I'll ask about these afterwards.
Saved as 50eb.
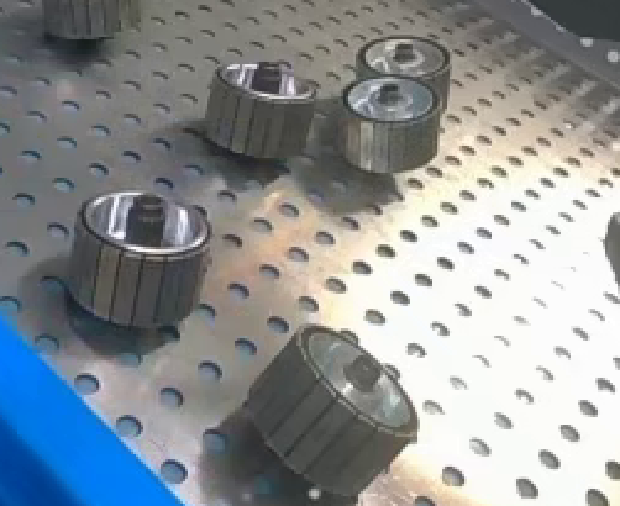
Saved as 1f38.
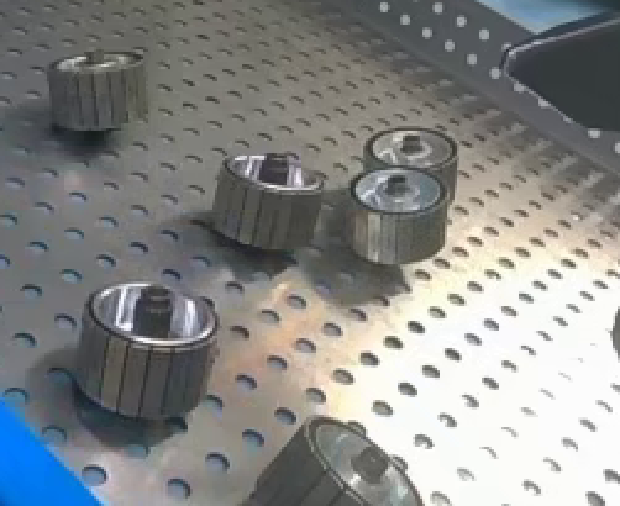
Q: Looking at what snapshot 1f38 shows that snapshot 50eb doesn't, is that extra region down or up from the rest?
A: up
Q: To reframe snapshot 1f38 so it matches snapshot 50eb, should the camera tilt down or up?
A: down
